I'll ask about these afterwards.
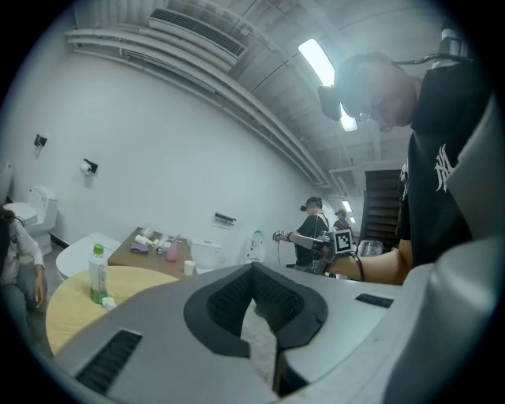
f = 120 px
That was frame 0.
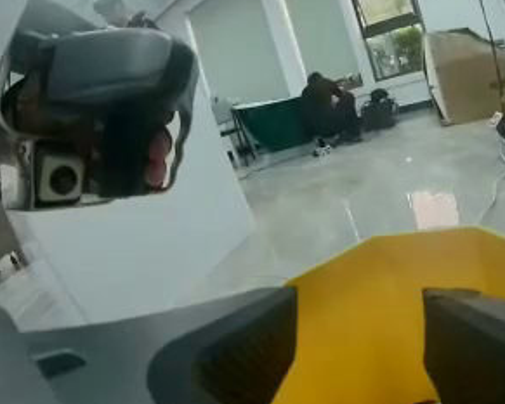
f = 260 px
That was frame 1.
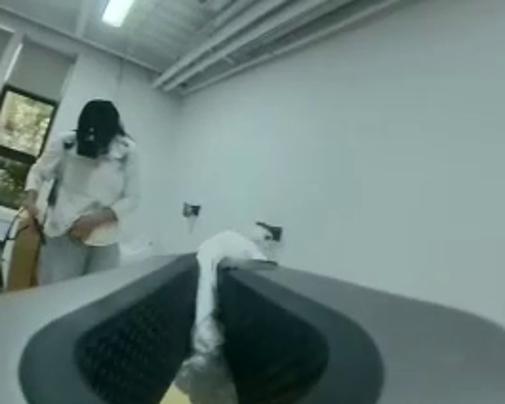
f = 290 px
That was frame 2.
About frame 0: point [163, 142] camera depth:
1.07 m
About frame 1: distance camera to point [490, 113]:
1.11 m
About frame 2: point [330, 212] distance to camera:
1.64 m
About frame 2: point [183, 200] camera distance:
2.97 m
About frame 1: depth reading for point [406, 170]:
1.02 m
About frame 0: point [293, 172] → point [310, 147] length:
0.62 m
